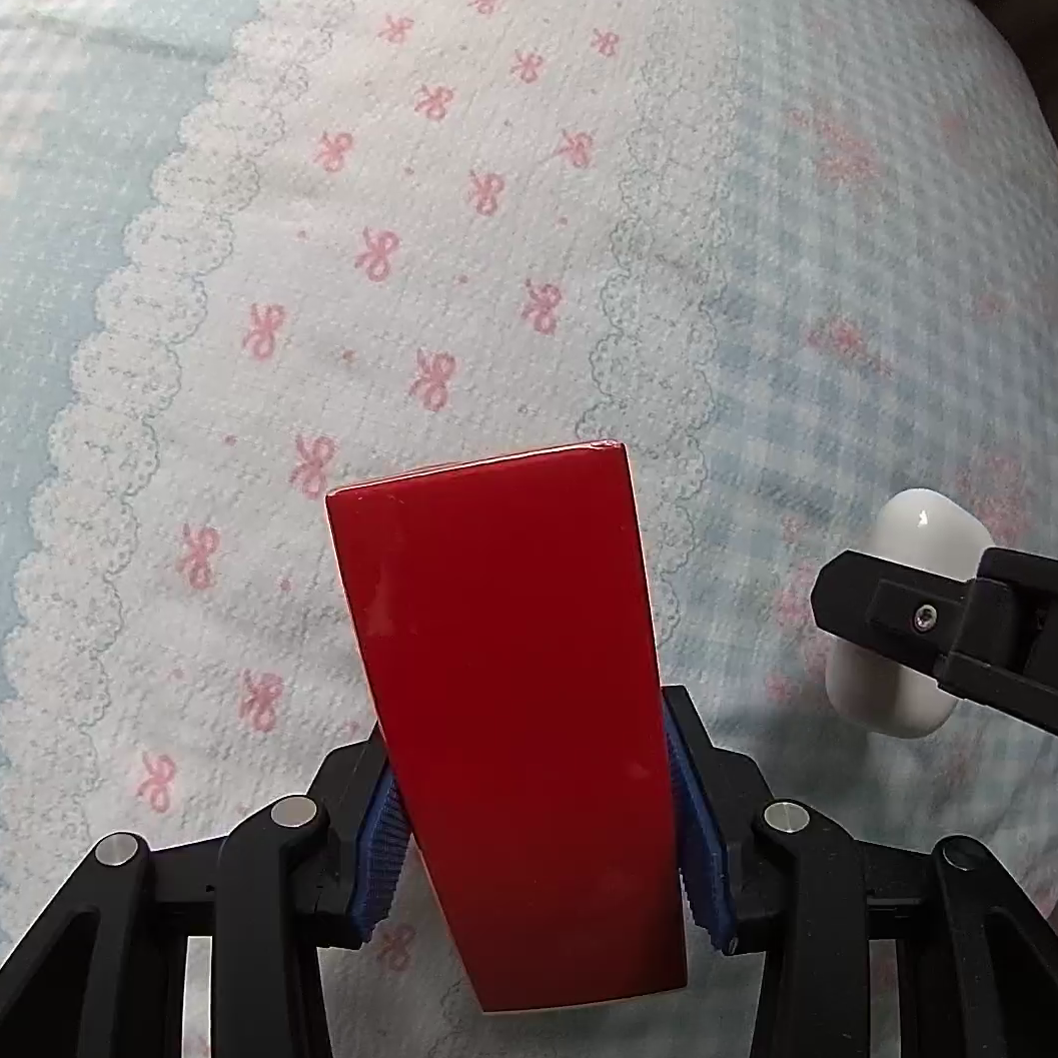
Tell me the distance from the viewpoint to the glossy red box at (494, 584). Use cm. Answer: 8.1 cm
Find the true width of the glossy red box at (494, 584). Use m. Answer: 0.039 m
